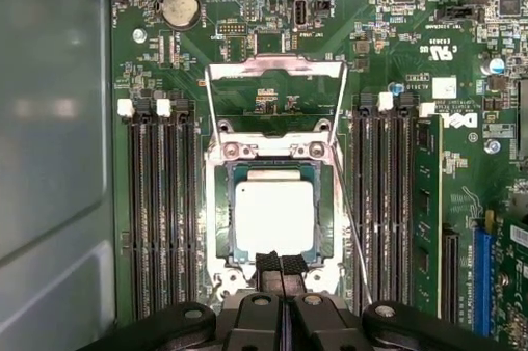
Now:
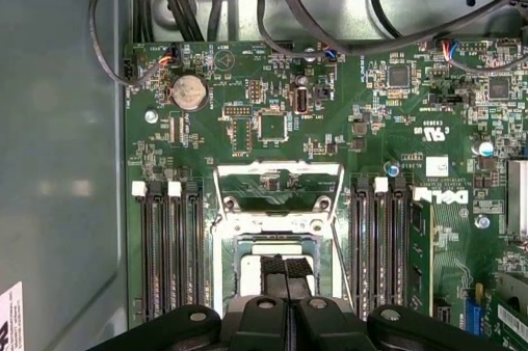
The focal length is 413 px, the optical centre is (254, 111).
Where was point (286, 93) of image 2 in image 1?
[283, 10]
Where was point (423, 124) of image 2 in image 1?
[429, 42]
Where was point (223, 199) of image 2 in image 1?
[217, 122]
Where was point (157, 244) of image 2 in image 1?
[145, 171]
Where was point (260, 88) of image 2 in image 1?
[256, 5]
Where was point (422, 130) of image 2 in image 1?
[428, 48]
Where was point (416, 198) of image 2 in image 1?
[423, 115]
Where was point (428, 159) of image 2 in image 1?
[435, 80]
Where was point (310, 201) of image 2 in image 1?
[309, 126]
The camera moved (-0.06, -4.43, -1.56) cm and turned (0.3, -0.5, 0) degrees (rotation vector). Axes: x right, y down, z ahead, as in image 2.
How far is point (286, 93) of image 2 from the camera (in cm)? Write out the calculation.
Same point in image 1: (283, 10)
Lens distortion: small
With the camera's turn undone = (283, 10) rotated by (-0.3, 0.5, 0) degrees = (287, 12)
Parallax in y = 12 - 93 = -81 px
Pixels from centre = 12 - 111 = -99 px
Depth = (focal length * move down - pixels from centre * move ahead) / parallax = (413 * (-4.43) - (-99) * (-1.56)) / (-81) = (-1829.59 - 154.44) / (-81) = -1984.03 / (-81) = 24.5 cm
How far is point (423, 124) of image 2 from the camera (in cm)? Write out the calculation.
Same point in image 1: (429, 42)
Lens distortion: small
With the camera's turn undone = (429, 42) rotated by (-0.3, 0.5, 0) degrees = (433, 44)
Parallax in y = 44 - 124 = -80 px
Pixels from centre = 44 - 111 = -67 px
Depth = (focal length * move down - pixels from centre * move ahead) / parallax = (413 * (-4.43) - (-67) * (-1.56)) / (-80) = (-1829.59 - 104.52) / (-80) = -1934.11 / (-80) = 24.2 cm
